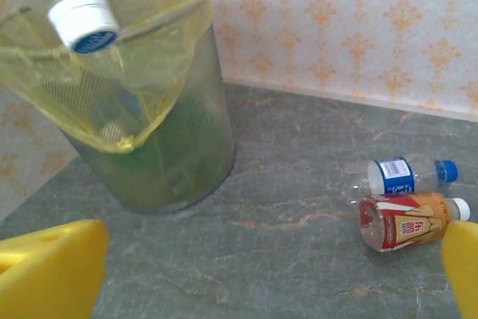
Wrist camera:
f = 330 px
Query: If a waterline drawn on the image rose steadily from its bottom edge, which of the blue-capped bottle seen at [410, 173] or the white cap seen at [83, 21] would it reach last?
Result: the white cap
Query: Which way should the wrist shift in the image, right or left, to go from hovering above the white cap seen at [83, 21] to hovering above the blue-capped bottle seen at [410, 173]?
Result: right
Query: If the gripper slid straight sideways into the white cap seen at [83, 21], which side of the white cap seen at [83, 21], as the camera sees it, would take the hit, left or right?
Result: right
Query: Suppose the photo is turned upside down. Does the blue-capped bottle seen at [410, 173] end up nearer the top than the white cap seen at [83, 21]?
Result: yes
